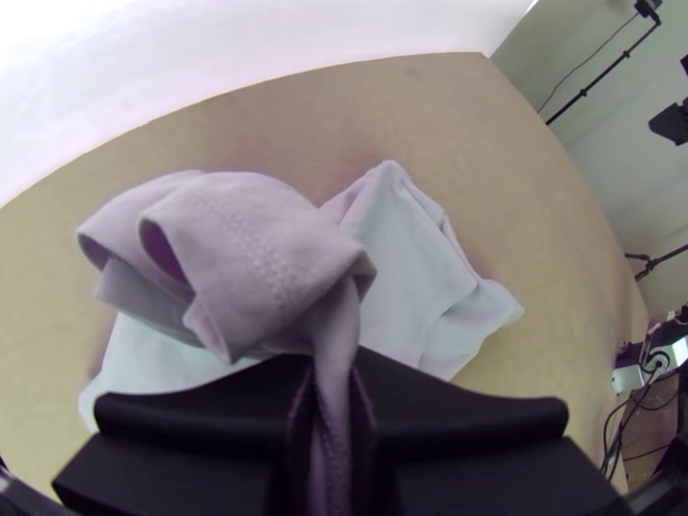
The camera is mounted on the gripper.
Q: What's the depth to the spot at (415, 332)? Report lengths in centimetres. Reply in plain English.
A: The camera is 25.2 centimetres from the spot at (415, 332).
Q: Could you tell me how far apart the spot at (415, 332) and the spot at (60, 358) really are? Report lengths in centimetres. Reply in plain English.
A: approx 29.2 centimetres
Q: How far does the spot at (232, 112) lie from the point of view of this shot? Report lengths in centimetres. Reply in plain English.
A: 31.4 centimetres or so.
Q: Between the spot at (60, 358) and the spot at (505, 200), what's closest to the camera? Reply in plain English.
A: The nearer one is the spot at (60, 358).
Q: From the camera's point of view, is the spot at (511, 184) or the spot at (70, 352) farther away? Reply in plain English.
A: I think the spot at (511, 184).
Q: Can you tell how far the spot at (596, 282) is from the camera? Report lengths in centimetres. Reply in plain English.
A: Close to 47.2 centimetres.
